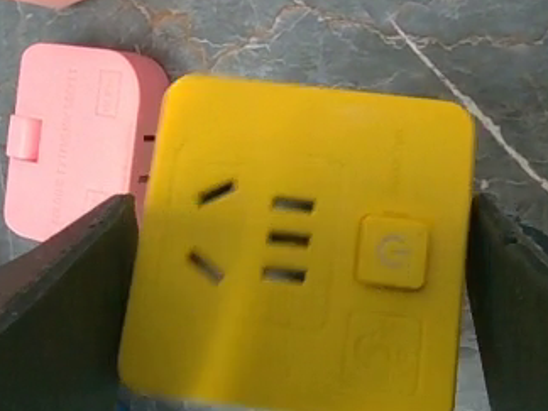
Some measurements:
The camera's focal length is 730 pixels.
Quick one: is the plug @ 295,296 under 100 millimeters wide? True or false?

True

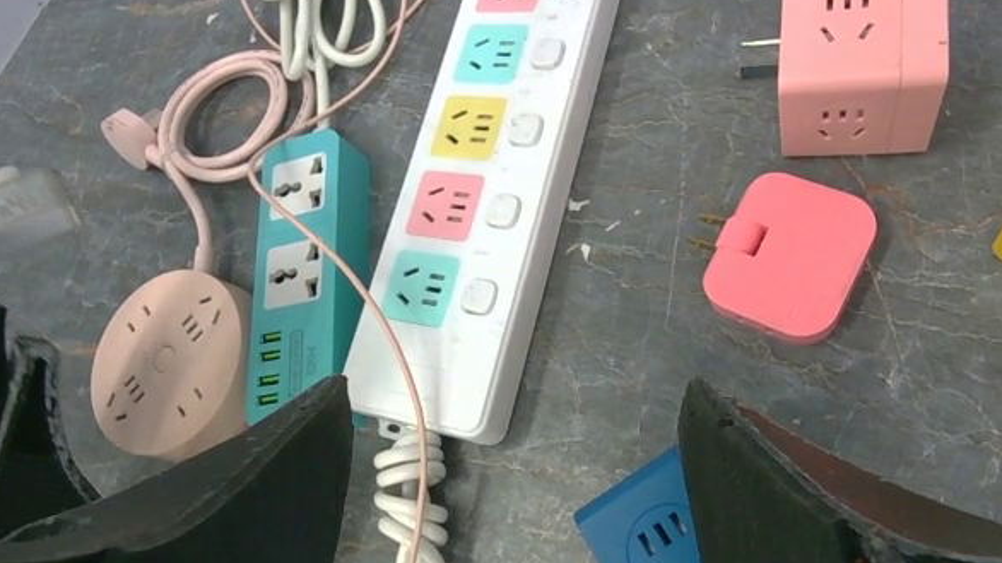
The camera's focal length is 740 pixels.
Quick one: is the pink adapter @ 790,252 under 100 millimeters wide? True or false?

True

